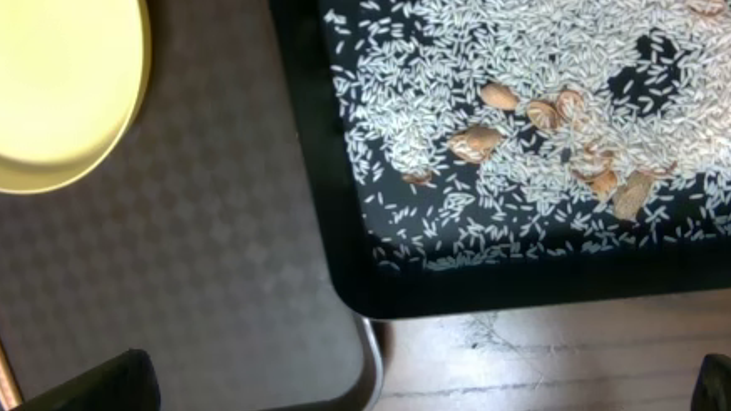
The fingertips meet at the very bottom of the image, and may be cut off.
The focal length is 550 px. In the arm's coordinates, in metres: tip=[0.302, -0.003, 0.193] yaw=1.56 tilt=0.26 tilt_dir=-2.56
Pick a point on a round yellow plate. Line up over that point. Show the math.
Round yellow plate: at (19, 17)
Where the gripper would land: (476, 187)
Error right in the picture: about -0.264 m
Error up in the picture: about 0.092 m
Picture right, in the arm's axes = (cos(yaw), sin(yaw)) = (cos(1.56), sin(1.56)) = (0.011, 1.000)
Picture up, in the arm's axes = (-sin(yaw), cos(yaw)) = (-1.000, 0.011)
Move = error right * picture right + error up * picture up = -0.264 * (0.011, 1.000) + 0.092 * (-1.000, 0.011) = (-0.095, -0.263) m
New position = tip + move = (0.302, -0.003) + (-0.095, -0.263) = (0.207, -0.266) m
Length of the move = sqrt((-0.095)^2 + (-0.263)^2) = 0.280 m
Lined up to begin with (within 0.02 m)? 0.280 >= 0.02, so no
